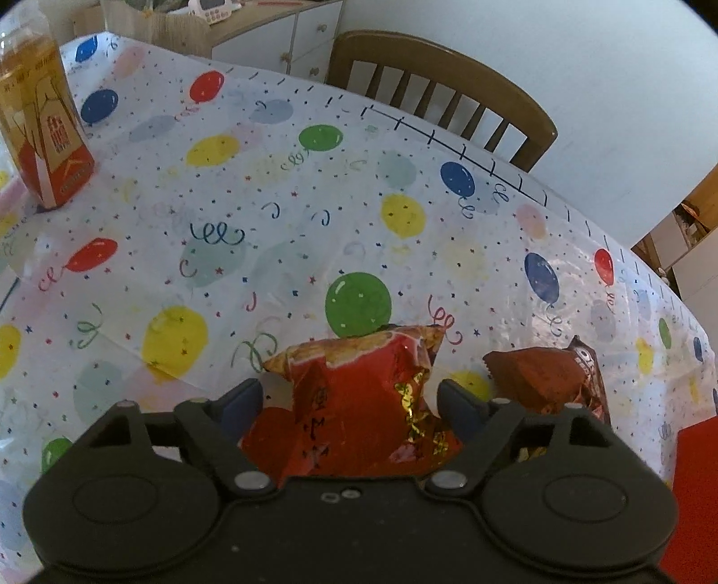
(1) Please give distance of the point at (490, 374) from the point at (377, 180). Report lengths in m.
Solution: 0.183 m
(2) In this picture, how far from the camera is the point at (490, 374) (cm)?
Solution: 21.4 cm
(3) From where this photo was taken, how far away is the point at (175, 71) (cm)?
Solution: 26.8 cm
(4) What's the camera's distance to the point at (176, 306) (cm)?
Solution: 18.5 cm
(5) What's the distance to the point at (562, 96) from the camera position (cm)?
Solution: 67.6 cm
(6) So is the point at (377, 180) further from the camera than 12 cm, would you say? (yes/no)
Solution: yes
